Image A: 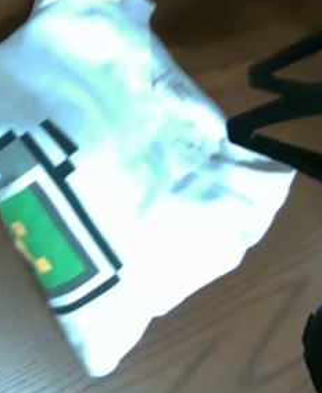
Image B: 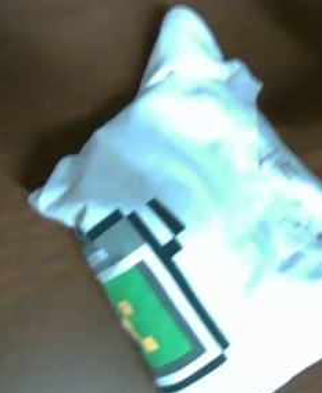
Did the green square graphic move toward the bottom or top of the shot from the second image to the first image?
top
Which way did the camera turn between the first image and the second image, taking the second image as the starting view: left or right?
right
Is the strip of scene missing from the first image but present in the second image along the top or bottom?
top
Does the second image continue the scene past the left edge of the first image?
yes
